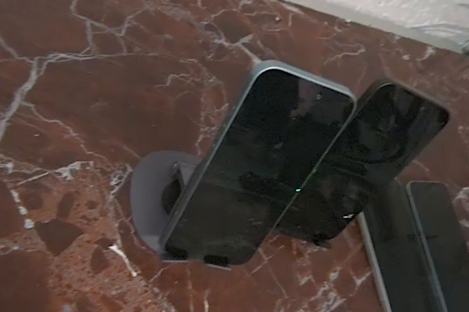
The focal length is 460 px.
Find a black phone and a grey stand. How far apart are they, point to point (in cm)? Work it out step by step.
Black phone: pixel (289, 116), depth ≈ 26.6 cm
Grey stand: pixel (169, 165), depth ≈ 38.0 cm
Offset across the image ≈ 8.2 cm
Depth offset = 38.0 - 26.6 = 11.4 cm
Total distance = sqrt(offset across the image^2 + depth offset^2) = sqrt(8.2^2 + 11.4^2) = 14.0 cm
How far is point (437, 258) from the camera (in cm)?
48.4
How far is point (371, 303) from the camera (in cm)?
42.7
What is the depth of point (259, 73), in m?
0.246
